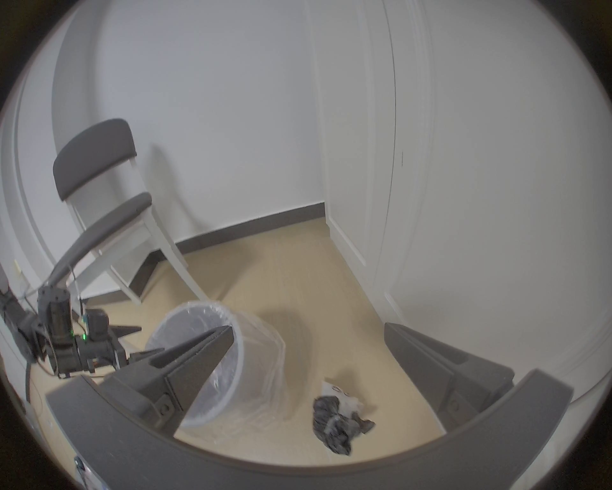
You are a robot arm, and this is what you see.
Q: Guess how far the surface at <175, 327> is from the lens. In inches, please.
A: 10.5 inches
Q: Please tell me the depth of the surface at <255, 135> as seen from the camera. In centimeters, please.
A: 63.2 centimeters
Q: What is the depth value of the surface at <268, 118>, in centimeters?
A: 60.0 centimeters
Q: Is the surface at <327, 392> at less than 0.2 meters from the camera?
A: No
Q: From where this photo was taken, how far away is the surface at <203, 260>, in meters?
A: 0.795 meters
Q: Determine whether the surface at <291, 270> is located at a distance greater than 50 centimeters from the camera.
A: Yes
